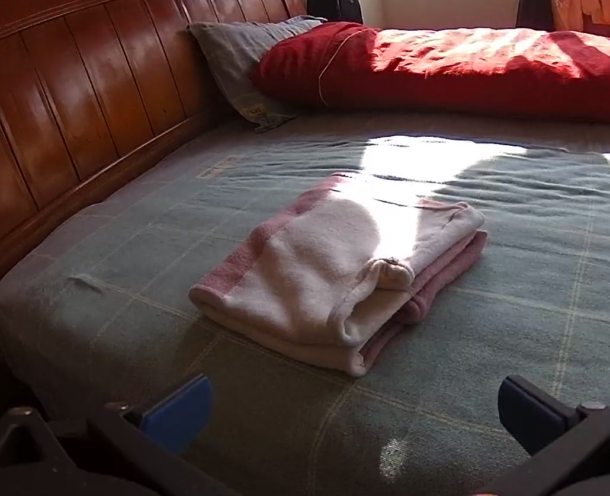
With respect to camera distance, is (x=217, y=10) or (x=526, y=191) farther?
(x=217, y=10)

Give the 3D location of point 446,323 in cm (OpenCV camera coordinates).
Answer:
(12.4, 6.6, 37.0)

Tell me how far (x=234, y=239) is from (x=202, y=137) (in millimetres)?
686

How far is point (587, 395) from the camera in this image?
0.265m

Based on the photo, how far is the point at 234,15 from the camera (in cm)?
127.6

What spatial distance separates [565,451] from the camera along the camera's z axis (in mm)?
66

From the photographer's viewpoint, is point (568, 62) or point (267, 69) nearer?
point (568, 62)

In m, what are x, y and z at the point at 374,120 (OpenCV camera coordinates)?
(0.152, -0.290, 0.964)

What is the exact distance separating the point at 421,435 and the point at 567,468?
25.0 cm

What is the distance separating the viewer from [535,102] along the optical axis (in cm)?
76.5

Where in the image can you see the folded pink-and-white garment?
(343,278)

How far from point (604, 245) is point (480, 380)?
0.807 ft

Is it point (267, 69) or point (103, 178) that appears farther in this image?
point (267, 69)

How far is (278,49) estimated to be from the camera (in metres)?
1.154

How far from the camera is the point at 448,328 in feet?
1.196

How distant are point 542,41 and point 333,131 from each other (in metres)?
0.575

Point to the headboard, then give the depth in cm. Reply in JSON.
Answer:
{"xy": [65, 100], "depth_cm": 85.0}

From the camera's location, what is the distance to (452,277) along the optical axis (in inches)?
16.05

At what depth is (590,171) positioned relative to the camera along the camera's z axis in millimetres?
571
